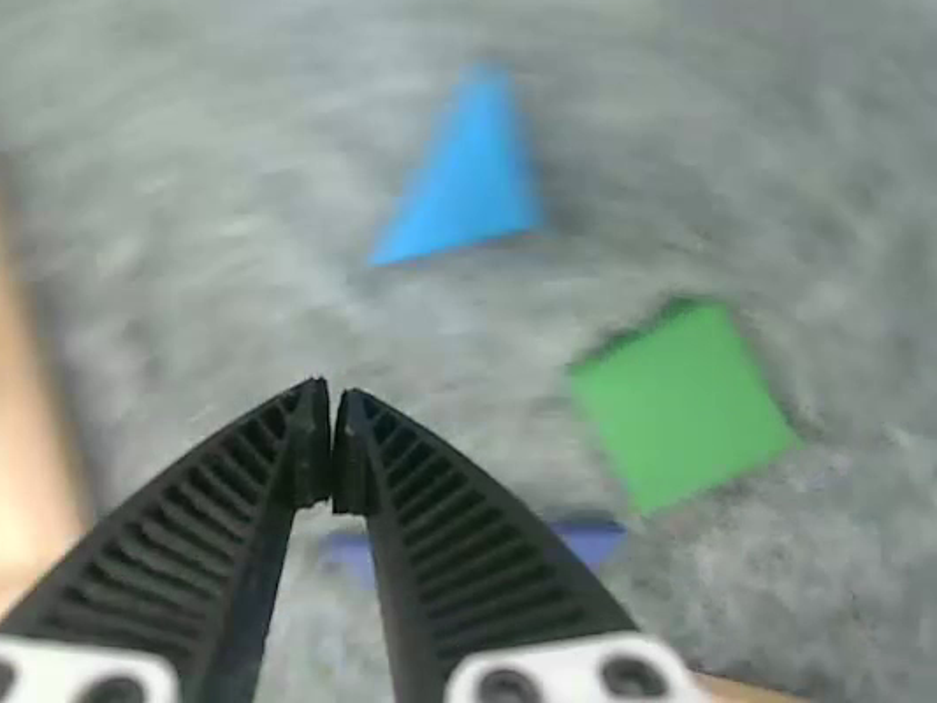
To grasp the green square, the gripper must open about 1.4 inches.
